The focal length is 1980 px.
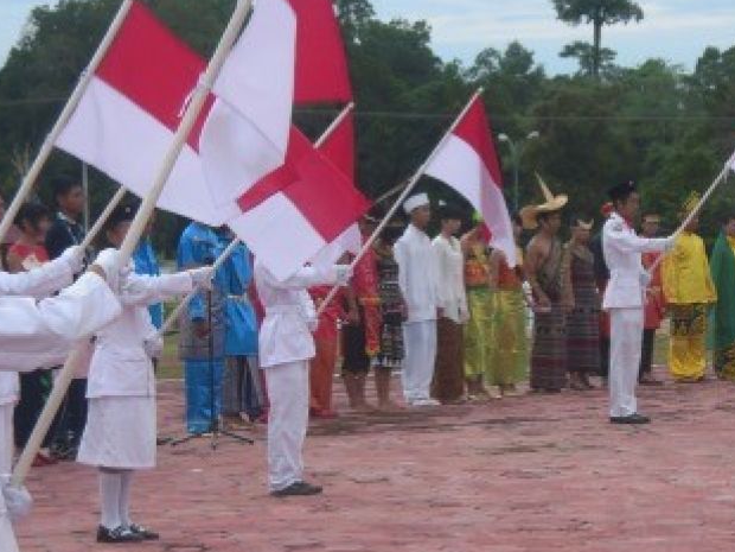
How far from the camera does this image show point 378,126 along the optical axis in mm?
71936

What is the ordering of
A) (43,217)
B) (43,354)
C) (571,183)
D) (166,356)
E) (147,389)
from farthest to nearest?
(571,183), (166,356), (43,217), (147,389), (43,354)

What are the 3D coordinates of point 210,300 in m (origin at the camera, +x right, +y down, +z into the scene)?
(-1.38, 0.22, 17.49)

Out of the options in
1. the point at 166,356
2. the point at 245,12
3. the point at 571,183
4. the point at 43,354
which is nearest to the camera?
the point at 43,354

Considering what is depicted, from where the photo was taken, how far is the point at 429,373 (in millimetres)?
20016

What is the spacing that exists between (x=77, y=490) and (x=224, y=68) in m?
6.76

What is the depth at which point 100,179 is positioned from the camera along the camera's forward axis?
75.2 m

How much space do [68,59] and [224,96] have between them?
2626 inches

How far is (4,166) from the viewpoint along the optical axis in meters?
73.1

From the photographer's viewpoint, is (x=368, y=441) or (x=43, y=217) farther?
(x=368, y=441)

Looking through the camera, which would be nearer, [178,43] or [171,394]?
[178,43]

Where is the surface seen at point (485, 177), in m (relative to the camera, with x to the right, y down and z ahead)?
(0.96, -0.80, 16.17)

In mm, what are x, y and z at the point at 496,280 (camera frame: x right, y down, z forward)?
(1401, 51, 21551)

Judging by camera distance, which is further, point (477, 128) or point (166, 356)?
point (166, 356)

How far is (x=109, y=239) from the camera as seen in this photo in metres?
13.2

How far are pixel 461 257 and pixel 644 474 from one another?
7.29 m

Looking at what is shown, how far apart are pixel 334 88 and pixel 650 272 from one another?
999 centimetres

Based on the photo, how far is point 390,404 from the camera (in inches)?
802

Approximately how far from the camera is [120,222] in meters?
12.8

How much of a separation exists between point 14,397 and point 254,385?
325 inches

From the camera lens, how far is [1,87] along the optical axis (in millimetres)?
75453

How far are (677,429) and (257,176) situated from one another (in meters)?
9.44

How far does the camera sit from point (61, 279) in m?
8.17
